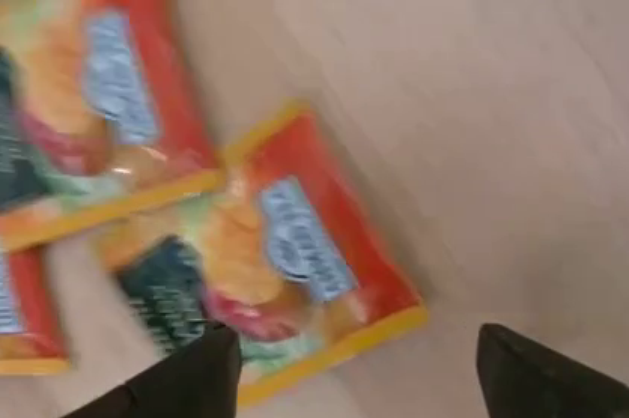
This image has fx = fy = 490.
Getting the fingertips onto the flat orange-edged red tea sachet @ (267, 271) requires moving 0.025 meters to the left, 0.008 meters up and 0.029 meters forward.
